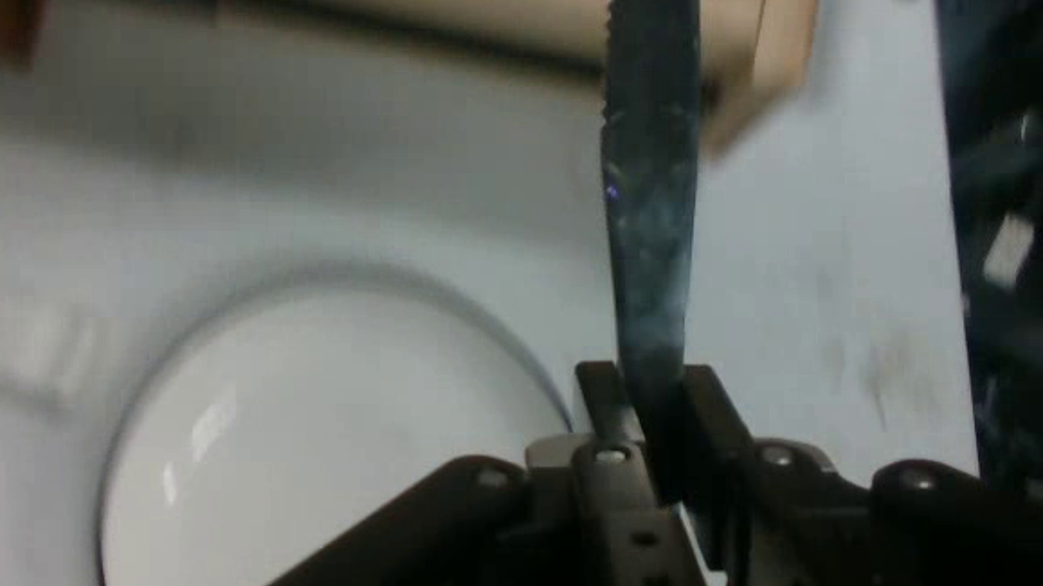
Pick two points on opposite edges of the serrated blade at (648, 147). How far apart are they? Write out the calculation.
Real size ≈ 1.5 cm
Edges: (600, 145), (697, 150)
Size in pixels = √((697 − 600)² + (150 − 145)²) = 97 px
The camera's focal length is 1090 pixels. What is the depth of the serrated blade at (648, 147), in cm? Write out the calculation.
Depth = focal length × real size / size in pixels = 1090 × 1.5 / 97 = 16.9 cm
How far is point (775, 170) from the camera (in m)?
0.450
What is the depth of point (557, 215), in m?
0.445
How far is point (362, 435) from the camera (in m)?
0.415
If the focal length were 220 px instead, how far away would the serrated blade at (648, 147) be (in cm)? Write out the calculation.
Depth = focal length × real size / size in pixels = 220 × 1.5 / 97 = 3.4 cm
